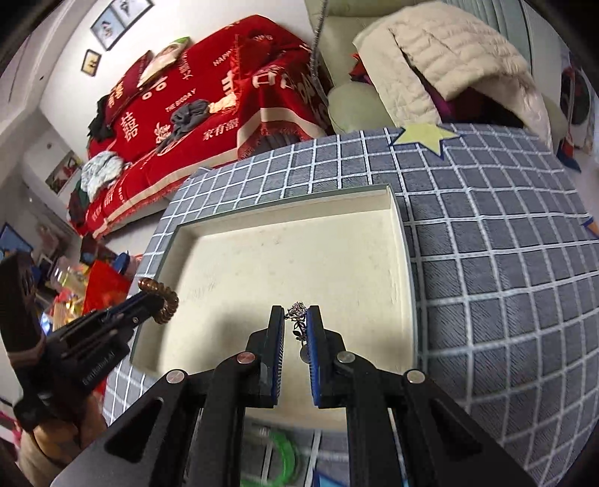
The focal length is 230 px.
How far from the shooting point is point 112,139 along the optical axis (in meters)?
1.486

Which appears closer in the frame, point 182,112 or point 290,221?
point 290,221

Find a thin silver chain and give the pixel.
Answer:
(298, 320)

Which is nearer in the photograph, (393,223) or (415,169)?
(393,223)

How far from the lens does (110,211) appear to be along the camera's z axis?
4.569ft

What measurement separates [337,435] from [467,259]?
0.613 feet

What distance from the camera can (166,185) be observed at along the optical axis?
3.716 ft

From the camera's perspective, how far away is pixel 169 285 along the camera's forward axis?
0.915ft

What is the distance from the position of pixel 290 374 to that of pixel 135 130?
214.3cm

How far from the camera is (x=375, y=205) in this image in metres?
0.227

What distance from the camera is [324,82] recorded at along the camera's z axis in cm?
87.5

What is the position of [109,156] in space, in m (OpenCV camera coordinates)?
(-1.731, -0.938, 1.498)

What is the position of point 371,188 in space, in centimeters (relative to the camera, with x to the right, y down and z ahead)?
(7.7, -6.7, 21.1)

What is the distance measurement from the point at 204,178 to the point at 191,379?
1.439 ft

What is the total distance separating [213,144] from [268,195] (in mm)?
801

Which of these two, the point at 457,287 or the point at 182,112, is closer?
the point at 457,287

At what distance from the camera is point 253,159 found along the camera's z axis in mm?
388

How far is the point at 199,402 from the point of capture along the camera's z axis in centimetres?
6.0
